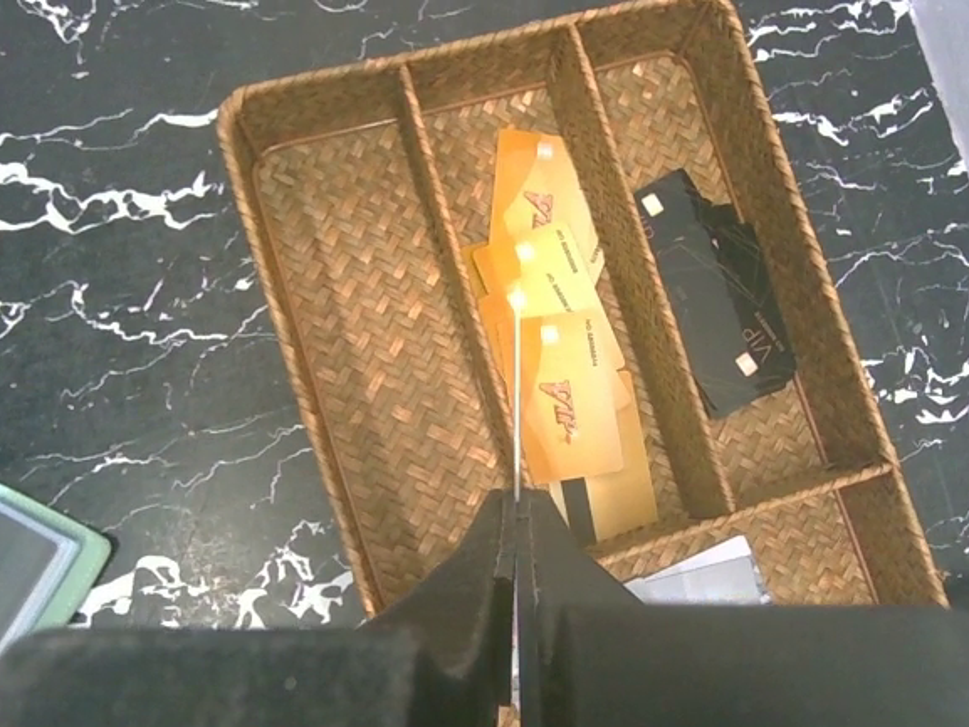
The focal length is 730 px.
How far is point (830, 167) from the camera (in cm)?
42.2
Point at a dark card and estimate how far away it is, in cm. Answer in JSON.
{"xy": [702, 242], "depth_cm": 39.3}
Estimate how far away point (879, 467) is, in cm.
33.9
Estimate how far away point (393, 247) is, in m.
0.38
